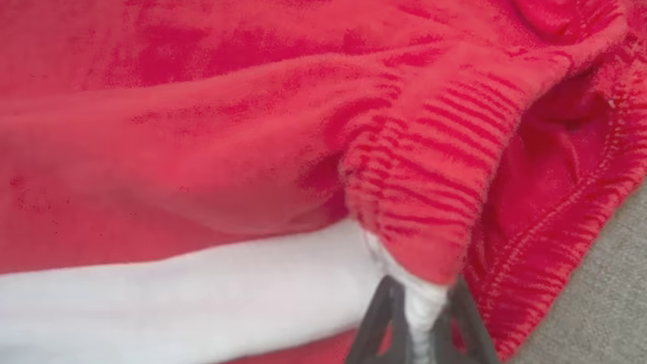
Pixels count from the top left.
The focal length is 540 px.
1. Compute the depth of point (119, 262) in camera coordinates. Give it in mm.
134 millimeters.
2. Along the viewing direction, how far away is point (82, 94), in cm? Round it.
16 centimeters.
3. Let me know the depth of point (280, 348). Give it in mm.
121 millimeters.
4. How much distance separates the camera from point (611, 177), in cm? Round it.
13 centimeters.
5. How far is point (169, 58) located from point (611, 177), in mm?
124 millimeters.
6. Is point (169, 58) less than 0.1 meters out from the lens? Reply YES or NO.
NO.
